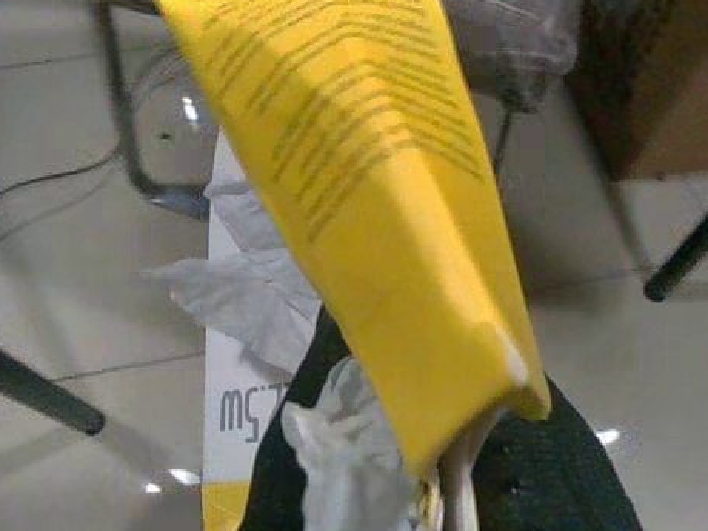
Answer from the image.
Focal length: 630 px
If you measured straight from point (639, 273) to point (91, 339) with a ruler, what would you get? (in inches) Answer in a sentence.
The straight-line distance between point (639, 273) and point (91, 339) is 26.2 inches.
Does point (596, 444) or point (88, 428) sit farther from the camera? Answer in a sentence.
Comparing point (88, 428) and point (596, 444), the more distant object is point (88, 428).
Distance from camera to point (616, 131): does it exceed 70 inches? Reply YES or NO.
NO
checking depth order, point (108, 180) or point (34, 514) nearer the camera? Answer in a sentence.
Comparing point (108, 180) and point (34, 514), the smaller distance from the camera belongs to point (34, 514).
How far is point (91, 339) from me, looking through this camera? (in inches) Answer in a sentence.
Judging by eye, point (91, 339) is 28.6 inches from the camera.
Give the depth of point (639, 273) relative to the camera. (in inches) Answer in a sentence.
Seen from the camera, point (639, 273) lies at a depth of 31.0 inches.
